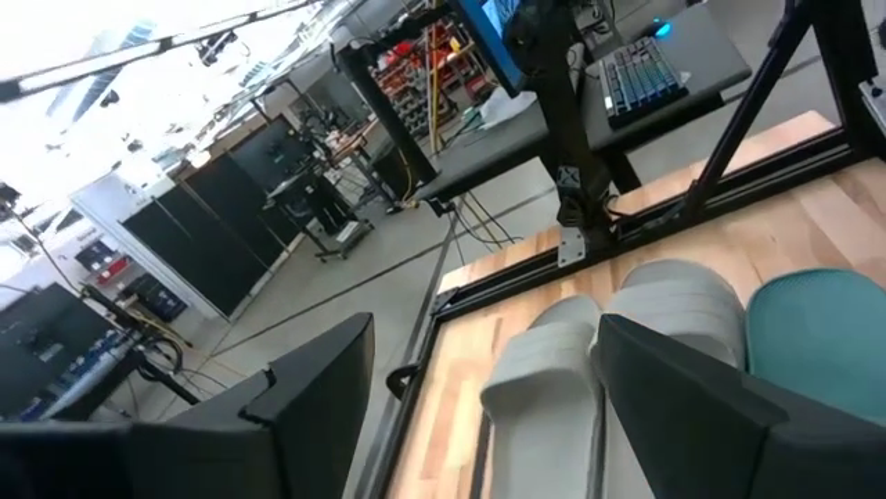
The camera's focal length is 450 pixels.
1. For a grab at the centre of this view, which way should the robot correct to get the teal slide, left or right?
right
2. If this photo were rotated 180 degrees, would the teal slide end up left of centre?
yes
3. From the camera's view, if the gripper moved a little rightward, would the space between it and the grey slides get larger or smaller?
smaller
